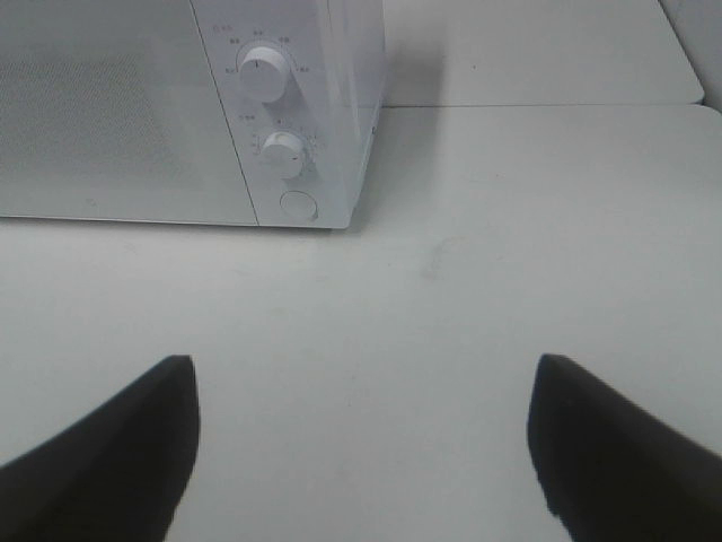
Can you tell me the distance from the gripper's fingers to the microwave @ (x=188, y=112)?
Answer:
around 413 mm
